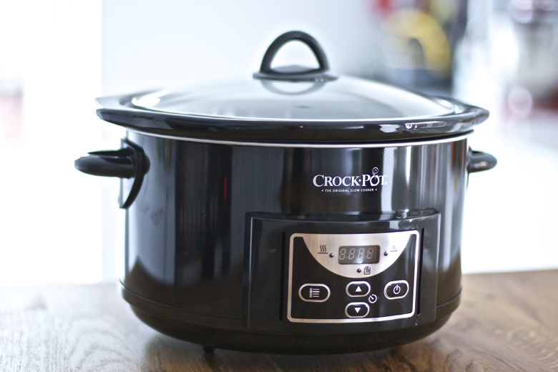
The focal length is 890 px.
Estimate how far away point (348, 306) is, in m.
0.731
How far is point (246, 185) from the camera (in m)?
0.717
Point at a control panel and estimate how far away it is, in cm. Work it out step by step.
Location: (353, 277)
Endpoints: (288, 282), (417, 270)
Size in pixels = √((417 − 288)² + (282 − 270)²) = 130 px
Physical size ≈ 10.6 cm
Depth = focal length × physical size ÷ size in pixels = 890 × 10.6 ÷ 130 = 72.6 cm
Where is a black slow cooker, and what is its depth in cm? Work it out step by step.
Location: (290, 209)
Endpoints: (76, 166), (462, 217)
Size in pixels = √((462 − 76)² + (217 − 166)²) = 389 px
Physical size ≈ 32.2 cm
Depth = focal length × physical size ÷ size in pixels = 890 × 32.2 ÷ 389 = 73.7 cm
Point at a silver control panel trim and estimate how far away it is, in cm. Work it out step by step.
Location: (355, 241)
Endpoints: (288, 275), (417, 255)
Size in pixels = √((417 − 288)² + (275 − 255)²) = 131 px
Physical size ≈ 10.6 cm
Depth = focal length × physical size ÷ size in pixels = 890 × 10.6 ÷ 131 = 72.0 cm
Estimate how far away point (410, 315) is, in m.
0.753
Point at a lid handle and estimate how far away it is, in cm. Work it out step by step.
Location: (295, 69)
Endpoints: (262, 60), (328, 64)
Size in pixels = √((328 − 262)² + (64 − 60)²) = 66 px
Physical size ≈ 6.3 cm
Depth = focal length × physical size ÷ size in pixels = 890 × 6.3 ÷ 66 = 85.0 cm
